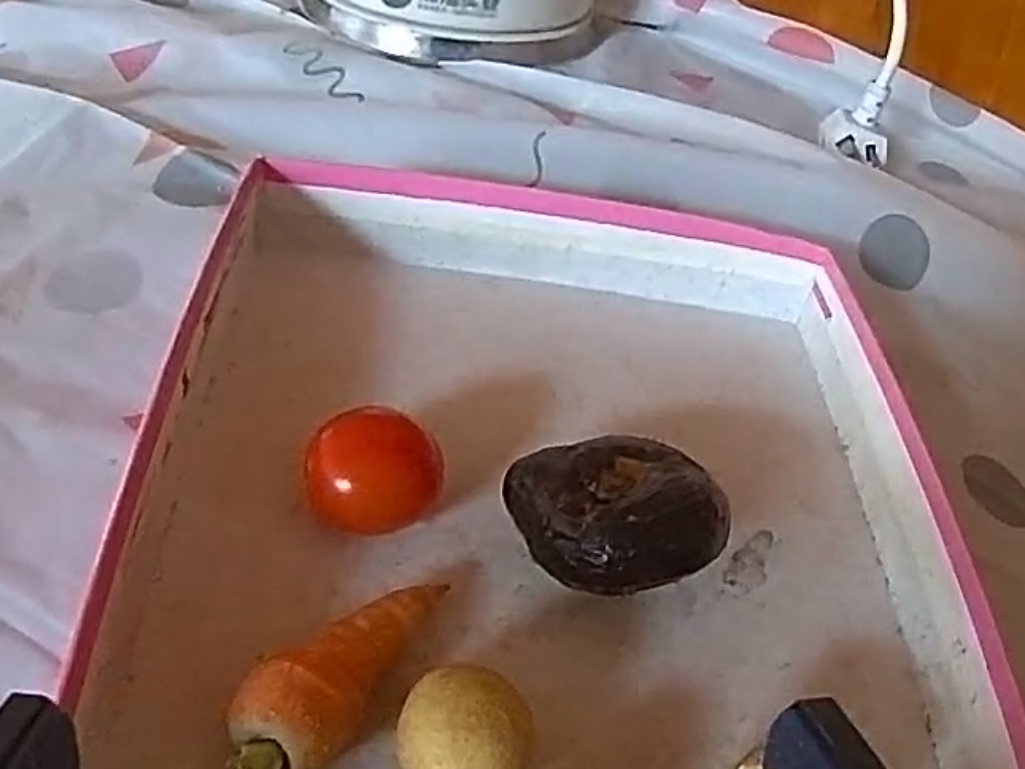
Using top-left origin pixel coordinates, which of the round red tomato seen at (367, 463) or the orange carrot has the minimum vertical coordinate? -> The round red tomato.
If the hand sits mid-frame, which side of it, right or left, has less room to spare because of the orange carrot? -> Left.
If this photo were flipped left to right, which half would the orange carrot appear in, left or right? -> Right.
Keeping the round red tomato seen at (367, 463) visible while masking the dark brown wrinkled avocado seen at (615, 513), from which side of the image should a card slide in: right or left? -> Right.
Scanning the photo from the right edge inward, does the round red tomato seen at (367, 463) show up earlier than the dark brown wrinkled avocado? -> No.
